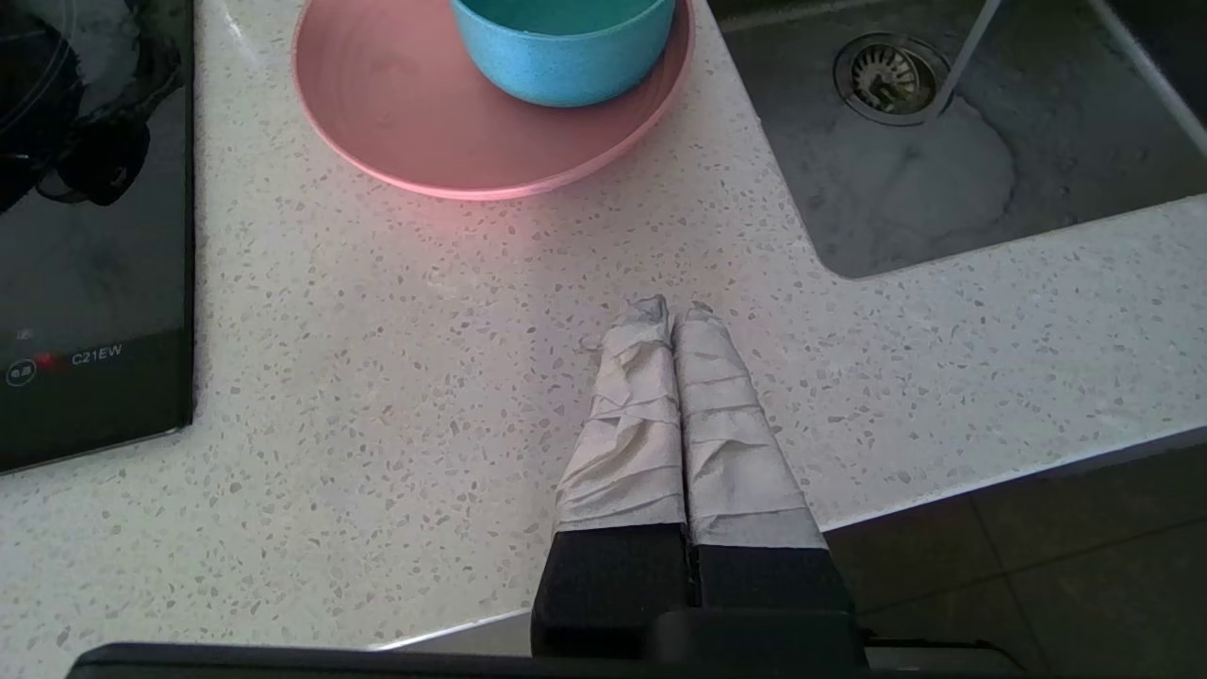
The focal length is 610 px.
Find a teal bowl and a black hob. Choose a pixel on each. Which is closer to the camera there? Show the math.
Teal bowl: pixel (565, 56), depth ≈ 26.8 cm
Black hob: pixel (84, 237), depth ≈ 29.6 cm
Comparison: 26.8 < 29.6
Closer: teal bowl
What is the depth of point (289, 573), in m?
0.248
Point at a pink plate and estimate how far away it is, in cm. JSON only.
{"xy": [424, 123], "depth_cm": 31.1}
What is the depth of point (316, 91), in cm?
29.6
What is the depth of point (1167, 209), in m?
0.300
